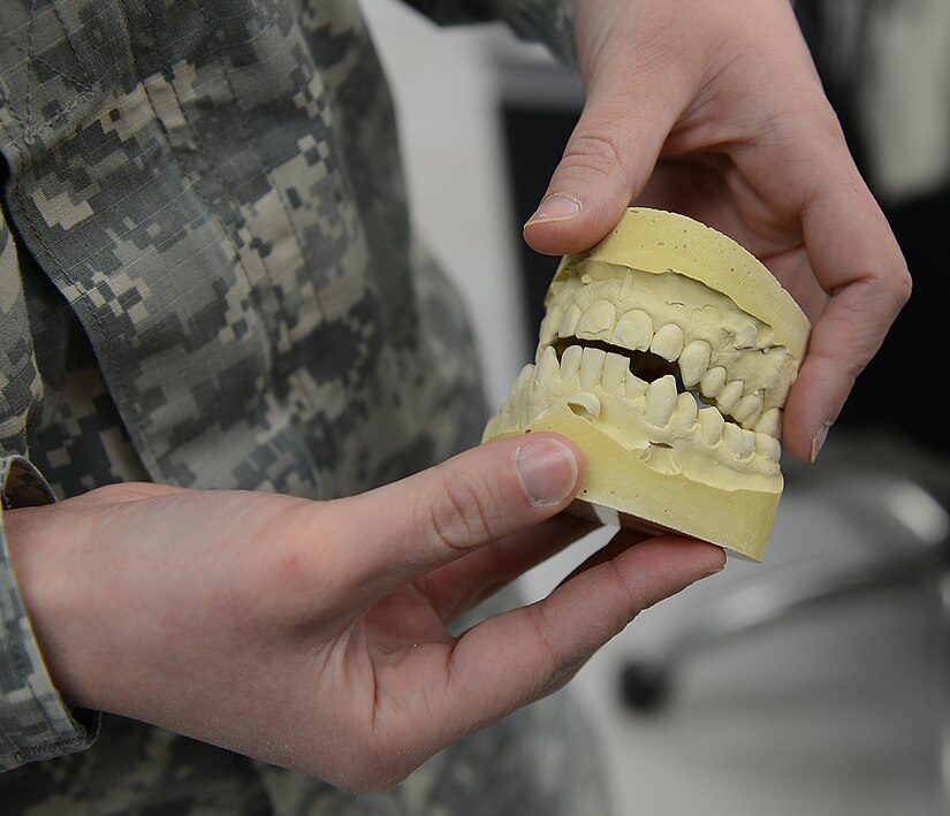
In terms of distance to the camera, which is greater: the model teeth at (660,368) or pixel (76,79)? Looks like the model teeth at (660,368).
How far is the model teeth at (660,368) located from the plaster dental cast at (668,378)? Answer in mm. It comes to 30 millimetres.
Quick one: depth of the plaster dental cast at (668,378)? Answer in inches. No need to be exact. Depth: 14 inches.
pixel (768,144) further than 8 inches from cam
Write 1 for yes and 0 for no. 1
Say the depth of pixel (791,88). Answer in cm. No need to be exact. 37 centimetres from the camera.
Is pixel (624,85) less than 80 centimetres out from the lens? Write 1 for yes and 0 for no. 1
